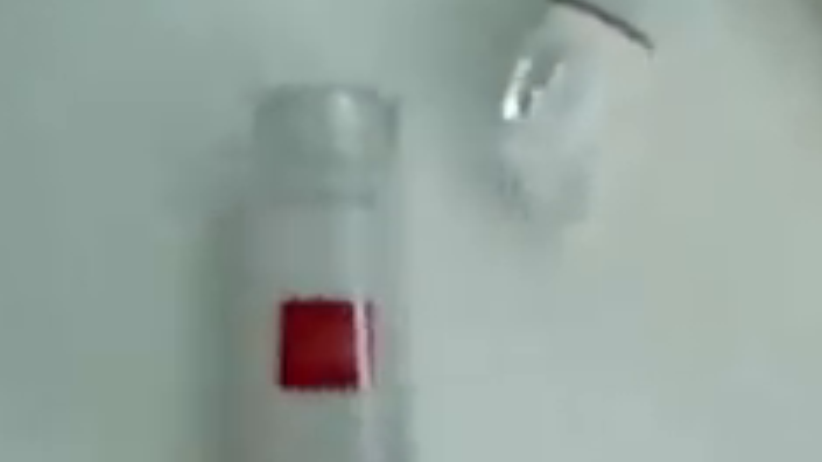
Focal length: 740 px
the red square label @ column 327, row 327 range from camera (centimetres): 12.1
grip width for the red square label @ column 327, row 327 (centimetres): 1.4
